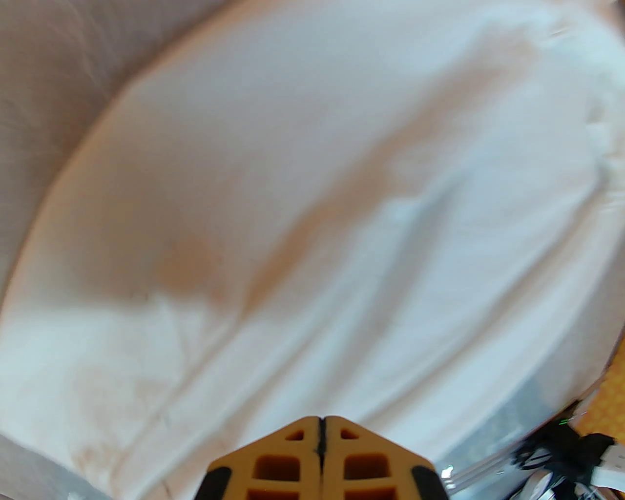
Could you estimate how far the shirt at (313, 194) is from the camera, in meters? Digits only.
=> 0.122
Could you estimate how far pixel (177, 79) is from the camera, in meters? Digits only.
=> 0.091
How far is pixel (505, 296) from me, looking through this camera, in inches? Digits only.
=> 7.4
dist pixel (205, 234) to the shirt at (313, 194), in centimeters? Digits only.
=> 4.3
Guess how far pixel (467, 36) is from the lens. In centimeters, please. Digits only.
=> 11.5
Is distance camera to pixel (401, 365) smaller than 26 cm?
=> yes
